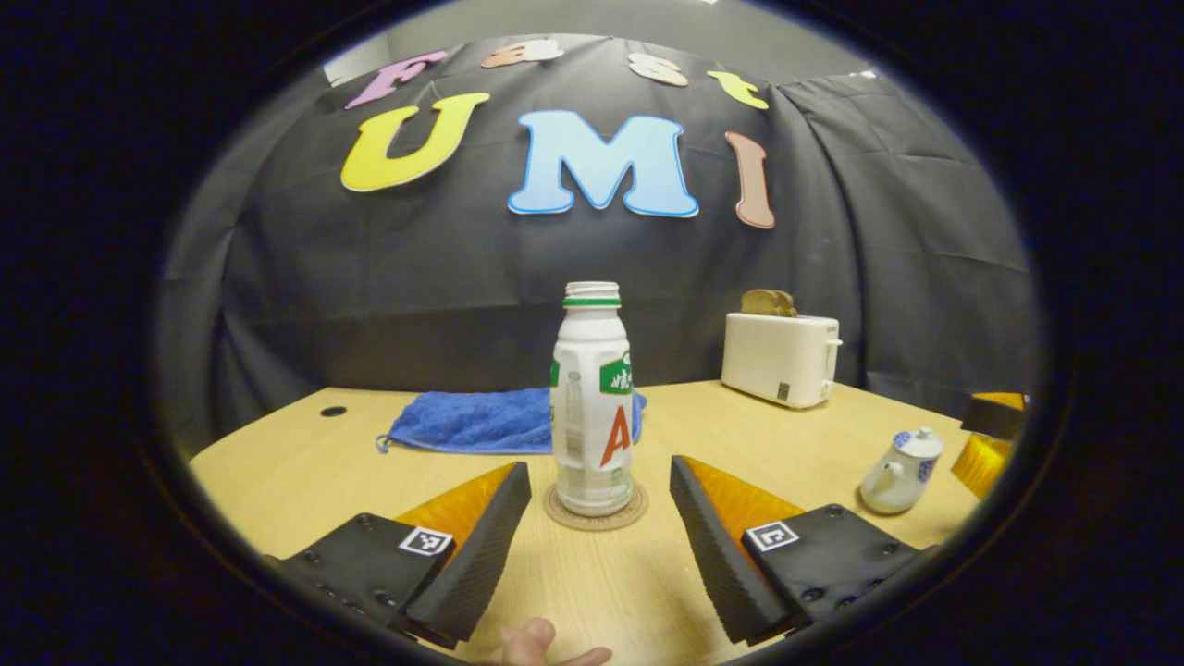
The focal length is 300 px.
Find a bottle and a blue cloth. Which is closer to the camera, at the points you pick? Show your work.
Bottle: pixel (589, 362), depth ≈ 18.2 cm
Blue cloth: pixel (454, 422), depth ≈ 33.3 cm
Compare the depths: 18.2 < 33.3
Closer to the camera: bottle
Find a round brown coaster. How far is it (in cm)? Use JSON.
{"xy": [602, 524], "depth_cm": 20.0}
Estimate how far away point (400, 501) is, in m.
0.196
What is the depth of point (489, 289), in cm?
49.4
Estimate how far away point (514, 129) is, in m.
0.444
